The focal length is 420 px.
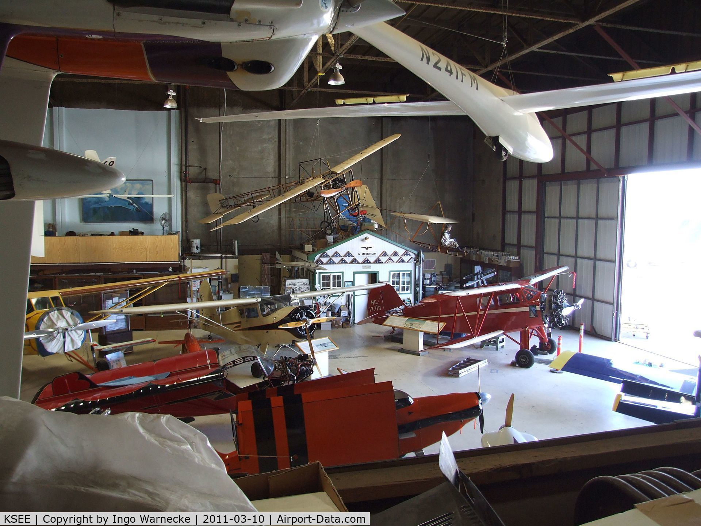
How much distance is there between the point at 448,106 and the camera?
504 cm

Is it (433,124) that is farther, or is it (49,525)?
(433,124)

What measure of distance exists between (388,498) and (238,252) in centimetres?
1632

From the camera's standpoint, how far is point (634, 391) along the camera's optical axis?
528 centimetres

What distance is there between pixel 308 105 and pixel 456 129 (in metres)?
7.03

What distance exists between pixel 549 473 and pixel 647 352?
39.0 feet

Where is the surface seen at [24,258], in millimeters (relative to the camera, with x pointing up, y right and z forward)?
(32, -2106, 2707)

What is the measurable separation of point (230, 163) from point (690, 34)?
596 inches

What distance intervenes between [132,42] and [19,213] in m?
1.33

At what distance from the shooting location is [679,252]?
20078mm

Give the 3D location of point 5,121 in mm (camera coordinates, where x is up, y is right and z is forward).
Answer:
(878, -2146, 2609)

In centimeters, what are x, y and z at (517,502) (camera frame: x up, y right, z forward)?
(-114, 80, 200)

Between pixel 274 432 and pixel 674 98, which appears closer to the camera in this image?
pixel 274 432

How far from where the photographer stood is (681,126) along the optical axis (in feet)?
35.9

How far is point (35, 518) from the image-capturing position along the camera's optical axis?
793 mm

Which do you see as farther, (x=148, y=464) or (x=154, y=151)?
(x=154, y=151)

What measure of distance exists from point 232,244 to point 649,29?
589 inches

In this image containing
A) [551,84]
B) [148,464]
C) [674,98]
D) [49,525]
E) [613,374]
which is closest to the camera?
[49,525]

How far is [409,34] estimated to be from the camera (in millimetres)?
14305

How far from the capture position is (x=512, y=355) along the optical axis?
11.1 meters

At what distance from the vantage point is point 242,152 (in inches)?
690

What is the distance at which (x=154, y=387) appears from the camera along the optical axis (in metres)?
5.01

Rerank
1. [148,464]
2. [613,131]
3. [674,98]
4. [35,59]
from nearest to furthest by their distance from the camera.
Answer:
[148,464], [35,59], [674,98], [613,131]
